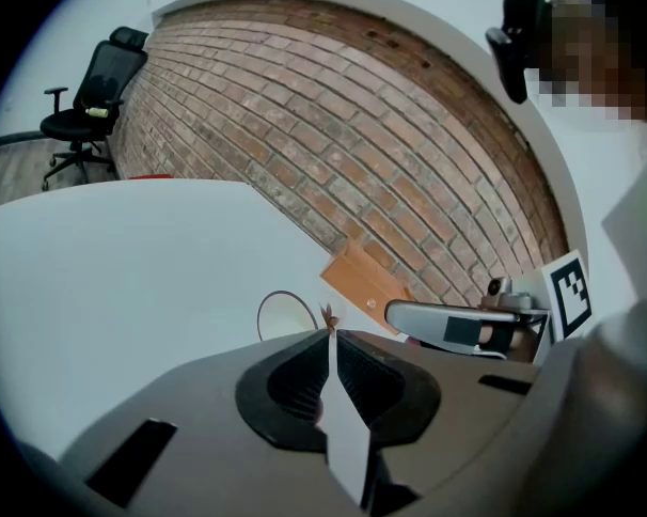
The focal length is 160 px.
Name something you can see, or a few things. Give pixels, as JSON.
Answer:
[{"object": "office chair", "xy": [88, 99]}]

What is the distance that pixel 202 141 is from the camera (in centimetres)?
42.8

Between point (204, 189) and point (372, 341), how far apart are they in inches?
15.17

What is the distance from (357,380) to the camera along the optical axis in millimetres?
83

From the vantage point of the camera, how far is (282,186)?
427 mm

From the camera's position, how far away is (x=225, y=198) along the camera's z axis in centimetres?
31.2

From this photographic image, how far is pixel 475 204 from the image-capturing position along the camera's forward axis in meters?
0.322

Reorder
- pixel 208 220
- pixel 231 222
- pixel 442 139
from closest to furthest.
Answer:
pixel 208 220
pixel 231 222
pixel 442 139

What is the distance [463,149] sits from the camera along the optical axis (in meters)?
0.284

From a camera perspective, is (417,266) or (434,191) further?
(417,266)

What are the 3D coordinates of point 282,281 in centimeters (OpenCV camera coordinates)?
(-6.5, 3.7, 25.3)

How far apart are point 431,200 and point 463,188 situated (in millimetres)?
102

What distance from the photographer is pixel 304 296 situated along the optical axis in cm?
26.0

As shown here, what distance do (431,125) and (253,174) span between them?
0.514 metres

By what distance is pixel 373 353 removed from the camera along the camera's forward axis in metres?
0.075

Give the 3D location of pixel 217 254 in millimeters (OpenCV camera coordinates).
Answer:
(-146, -4, 201)

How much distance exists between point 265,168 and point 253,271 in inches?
13.67

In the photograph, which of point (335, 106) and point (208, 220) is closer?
point (208, 220)
